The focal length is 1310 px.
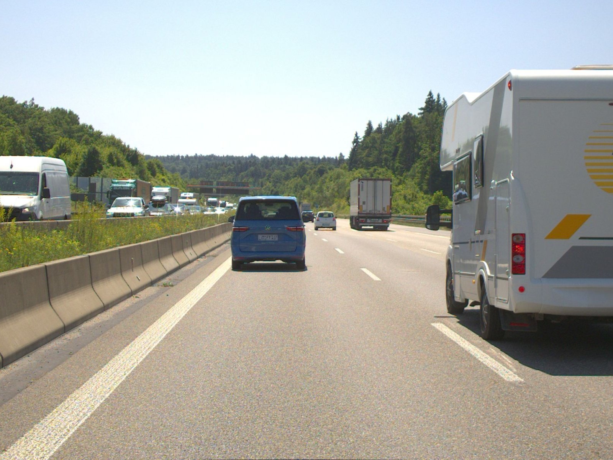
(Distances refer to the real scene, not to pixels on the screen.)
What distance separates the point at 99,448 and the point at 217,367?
4.28 m

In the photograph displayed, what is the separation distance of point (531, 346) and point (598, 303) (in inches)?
81.3

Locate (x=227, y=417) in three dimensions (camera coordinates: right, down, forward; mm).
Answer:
(-576, 1352, 9550)

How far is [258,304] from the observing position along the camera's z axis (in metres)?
20.5

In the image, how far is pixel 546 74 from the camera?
1213 cm

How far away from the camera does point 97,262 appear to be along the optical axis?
19.2 m

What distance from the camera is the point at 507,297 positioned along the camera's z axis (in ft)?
47.3

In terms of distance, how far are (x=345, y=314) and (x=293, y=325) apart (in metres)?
2.03

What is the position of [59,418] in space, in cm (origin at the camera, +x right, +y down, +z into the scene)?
(-177, 134, 938)

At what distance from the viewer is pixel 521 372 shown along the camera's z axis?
12.3 m

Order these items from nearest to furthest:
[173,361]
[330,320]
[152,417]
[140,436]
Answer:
[140,436], [152,417], [173,361], [330,320]

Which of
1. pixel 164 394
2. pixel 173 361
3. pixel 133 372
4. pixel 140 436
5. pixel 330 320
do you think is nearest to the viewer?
pixel 140 436

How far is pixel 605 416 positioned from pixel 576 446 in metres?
1.33

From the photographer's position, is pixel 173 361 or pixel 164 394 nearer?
pixel 164 394

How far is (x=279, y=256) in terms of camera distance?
103ft

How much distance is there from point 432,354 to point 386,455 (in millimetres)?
5668

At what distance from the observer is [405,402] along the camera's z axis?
33.9 ft

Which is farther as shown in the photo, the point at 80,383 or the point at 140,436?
the point at 80,383

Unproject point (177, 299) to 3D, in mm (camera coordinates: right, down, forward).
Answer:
(-2103, 1123, 21469)

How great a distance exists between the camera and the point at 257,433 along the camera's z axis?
29.0ft

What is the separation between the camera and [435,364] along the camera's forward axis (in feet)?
41.7

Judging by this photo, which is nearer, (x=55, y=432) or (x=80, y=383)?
(x=55, y=432)

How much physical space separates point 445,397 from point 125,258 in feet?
40.8
